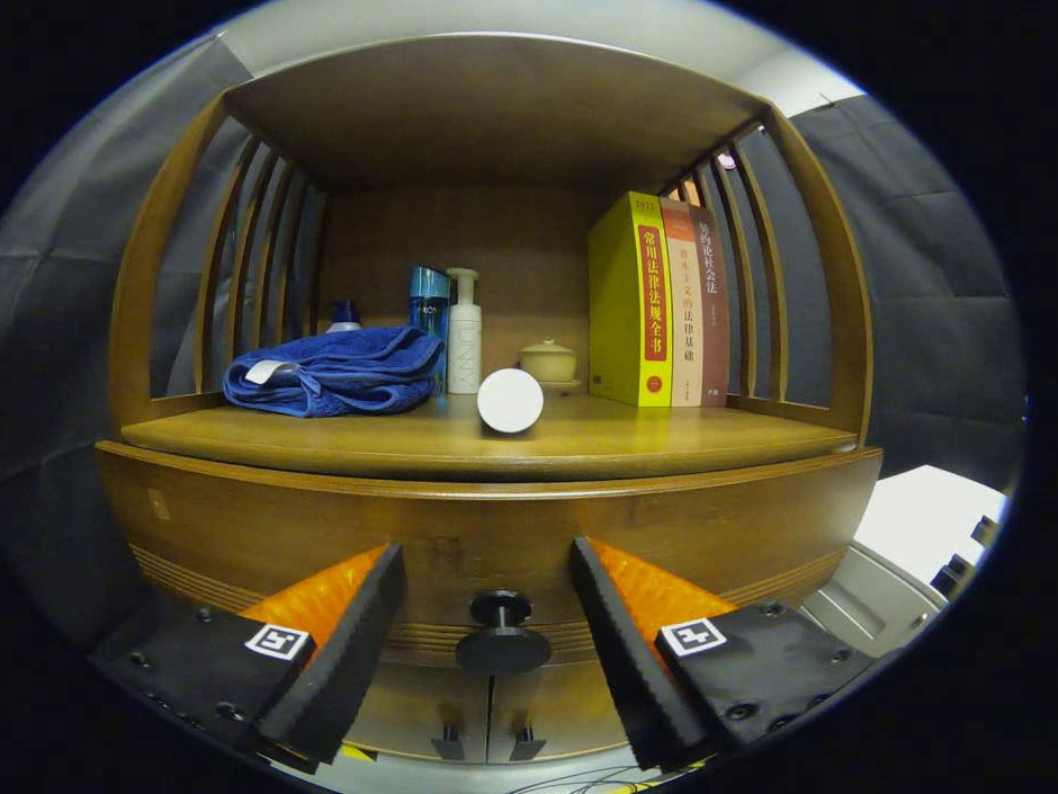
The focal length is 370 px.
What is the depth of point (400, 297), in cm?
52.1
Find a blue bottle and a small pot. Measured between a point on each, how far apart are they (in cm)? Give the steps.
Blue bottle: pixel (428, 279), depth: about 43.9 cm
Small pot: pixel (548, 358), depth: about 43.7 cm
Offset in the image plane: about 19.0 cm
Depth offset = 43.9 - 43.7 = 0.2 cm
Distance = sqrt(offset in the image plane^2 + depth offset^2) = sqrt(19.0^2 + 0.2^2) = 19.0 cm
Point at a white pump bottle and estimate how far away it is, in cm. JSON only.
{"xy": [463, 339], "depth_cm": 47.2}
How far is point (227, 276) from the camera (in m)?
0.308
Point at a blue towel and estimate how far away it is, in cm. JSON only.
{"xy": [362, 369], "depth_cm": 27.8}
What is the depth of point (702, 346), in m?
0.352
